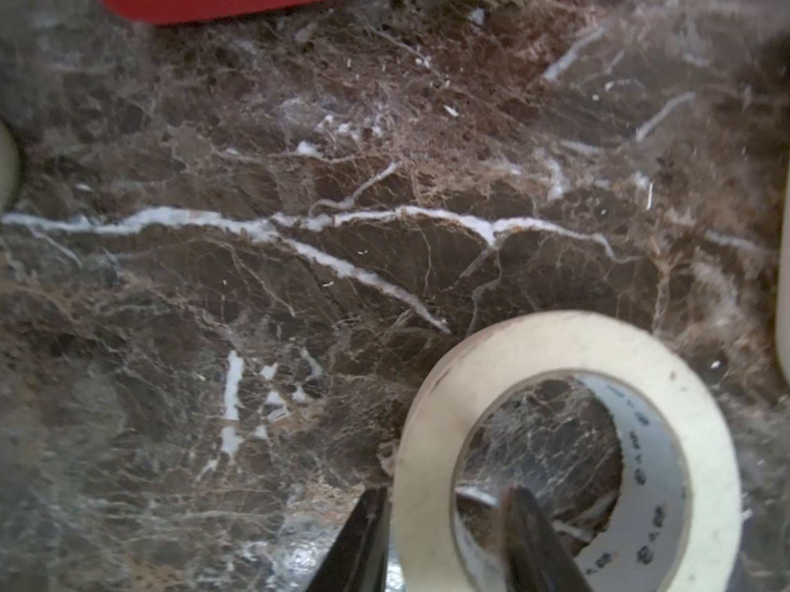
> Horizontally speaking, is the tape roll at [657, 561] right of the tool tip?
Yes
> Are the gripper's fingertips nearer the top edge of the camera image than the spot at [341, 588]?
Yes.
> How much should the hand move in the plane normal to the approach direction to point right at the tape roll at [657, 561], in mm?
Go 71 millimetres to the right and 36 millimetres down.
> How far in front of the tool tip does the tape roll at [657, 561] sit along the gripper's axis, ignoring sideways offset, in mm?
6 millimetres in the pointing direction.
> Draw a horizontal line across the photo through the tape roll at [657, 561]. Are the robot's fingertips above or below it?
In the photo, the robot's fingertips are above the tape roll at [657, 561].
